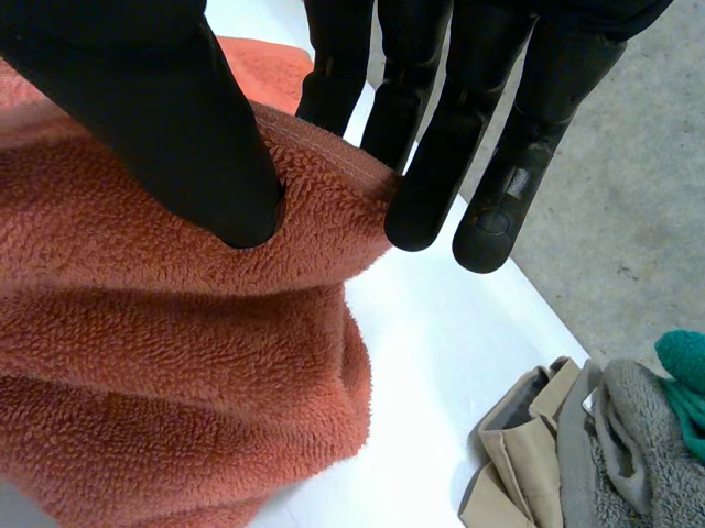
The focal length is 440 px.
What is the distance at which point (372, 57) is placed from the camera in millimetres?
695

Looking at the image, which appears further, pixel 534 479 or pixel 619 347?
pixel 619 347

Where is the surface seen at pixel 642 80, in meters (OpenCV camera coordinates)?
(0.359, -0.220, 0.525)

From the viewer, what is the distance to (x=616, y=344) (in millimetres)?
593

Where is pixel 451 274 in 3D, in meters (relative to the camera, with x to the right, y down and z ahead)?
(0.104, 0.014, 0.440)

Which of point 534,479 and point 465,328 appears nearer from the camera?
point 534,479

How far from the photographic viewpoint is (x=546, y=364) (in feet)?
1.537

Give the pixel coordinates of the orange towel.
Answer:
[166, 364]

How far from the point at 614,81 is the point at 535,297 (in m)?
0.293

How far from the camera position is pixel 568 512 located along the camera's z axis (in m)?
0.234

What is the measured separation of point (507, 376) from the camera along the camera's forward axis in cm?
38.2

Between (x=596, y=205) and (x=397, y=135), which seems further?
(x=596, y=205)

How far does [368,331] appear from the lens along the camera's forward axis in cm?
28.9

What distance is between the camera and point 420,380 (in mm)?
294

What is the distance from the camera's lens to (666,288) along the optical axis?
0.551 m

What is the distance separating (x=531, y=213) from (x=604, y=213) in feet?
0.298

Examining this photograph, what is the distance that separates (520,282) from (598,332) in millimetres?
133

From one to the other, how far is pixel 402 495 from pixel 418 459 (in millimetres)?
28
